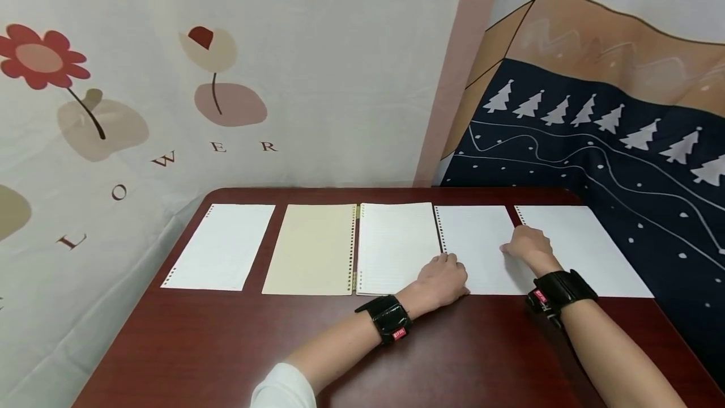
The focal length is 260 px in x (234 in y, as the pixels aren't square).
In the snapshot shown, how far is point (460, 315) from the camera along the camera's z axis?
0.495 m

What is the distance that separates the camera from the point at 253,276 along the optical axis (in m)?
0.562

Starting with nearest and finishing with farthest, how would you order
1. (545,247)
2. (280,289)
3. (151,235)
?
(545,247), (280,289), (151,235)

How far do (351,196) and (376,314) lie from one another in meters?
0.394

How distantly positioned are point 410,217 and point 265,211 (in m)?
0.372

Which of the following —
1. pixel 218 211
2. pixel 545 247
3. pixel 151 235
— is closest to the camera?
pixel 545 247

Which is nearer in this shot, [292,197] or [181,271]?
[181,271]

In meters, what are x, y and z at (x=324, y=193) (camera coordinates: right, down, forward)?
(-0.106, -0.029, 0.732)

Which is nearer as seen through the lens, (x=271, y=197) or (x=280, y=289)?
(x=280, y=289)

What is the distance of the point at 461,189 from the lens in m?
0.737

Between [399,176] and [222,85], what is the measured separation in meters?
0.449

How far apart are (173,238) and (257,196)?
0.225 metres

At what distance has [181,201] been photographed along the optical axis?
68.8 centimetres

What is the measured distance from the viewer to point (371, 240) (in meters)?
0.605

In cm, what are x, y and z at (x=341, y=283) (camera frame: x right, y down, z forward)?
(-4.2, 18.3, 53.8)

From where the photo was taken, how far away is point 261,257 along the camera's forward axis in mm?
594

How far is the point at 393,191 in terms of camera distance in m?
0.738

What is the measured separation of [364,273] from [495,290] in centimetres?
26.2

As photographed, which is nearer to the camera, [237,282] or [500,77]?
[500,77]

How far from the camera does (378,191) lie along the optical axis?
0.738m

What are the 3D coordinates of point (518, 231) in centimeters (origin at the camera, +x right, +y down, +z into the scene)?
(30.3, 6.2, 51.2)

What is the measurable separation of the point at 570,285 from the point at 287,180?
65.6cm

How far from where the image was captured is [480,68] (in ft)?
1.562
